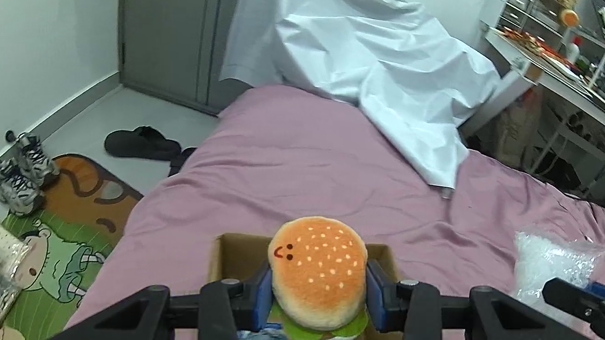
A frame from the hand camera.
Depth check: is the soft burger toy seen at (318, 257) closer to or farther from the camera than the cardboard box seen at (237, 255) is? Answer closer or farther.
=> closer
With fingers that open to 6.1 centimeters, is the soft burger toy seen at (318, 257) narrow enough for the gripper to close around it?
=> Yes.
